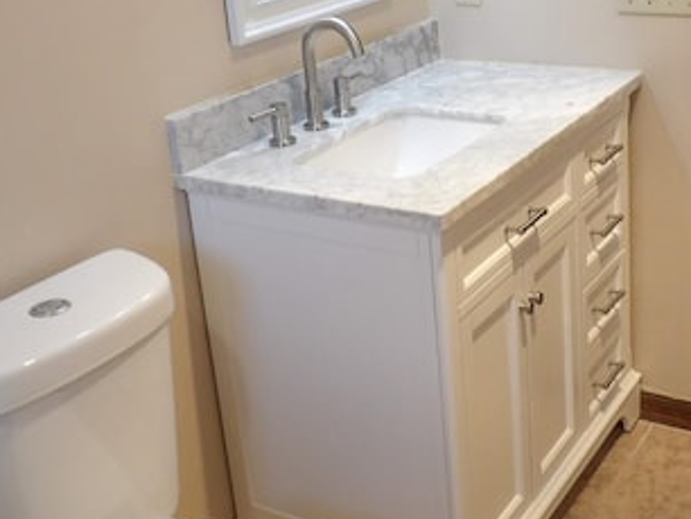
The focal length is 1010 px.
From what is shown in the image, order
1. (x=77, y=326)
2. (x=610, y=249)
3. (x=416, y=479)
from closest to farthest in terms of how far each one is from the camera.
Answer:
(x=77, y=326)
(x=416, y=479)
(x=610, y=249)

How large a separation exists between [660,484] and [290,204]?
1.17m

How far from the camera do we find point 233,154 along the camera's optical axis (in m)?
1.90

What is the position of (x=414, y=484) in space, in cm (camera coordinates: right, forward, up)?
(13, 184, -40)

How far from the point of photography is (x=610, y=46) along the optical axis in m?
2.19

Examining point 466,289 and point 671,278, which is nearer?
point 466,289

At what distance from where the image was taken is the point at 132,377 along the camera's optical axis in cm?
156

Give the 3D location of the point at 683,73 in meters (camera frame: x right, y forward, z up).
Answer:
(0.74, 2.12, 0.41)

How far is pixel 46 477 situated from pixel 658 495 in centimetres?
138

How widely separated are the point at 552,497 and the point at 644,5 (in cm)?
107

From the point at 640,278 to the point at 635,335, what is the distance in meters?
0.16

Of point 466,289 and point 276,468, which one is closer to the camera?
point 466,289

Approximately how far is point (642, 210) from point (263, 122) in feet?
3.06

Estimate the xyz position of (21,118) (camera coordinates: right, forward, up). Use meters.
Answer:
(-0.48, 1.57, 0.21)

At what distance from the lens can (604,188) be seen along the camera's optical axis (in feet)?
7.01

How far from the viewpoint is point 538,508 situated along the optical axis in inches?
82.0

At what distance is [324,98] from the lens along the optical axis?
6.91ft

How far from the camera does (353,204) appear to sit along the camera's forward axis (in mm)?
1636

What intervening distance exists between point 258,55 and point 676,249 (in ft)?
3.51

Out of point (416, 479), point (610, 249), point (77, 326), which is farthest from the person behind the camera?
point (610, 249)

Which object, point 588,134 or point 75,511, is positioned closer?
point 75,511

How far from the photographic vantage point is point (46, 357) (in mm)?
1424

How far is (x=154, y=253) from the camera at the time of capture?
1.84 metres
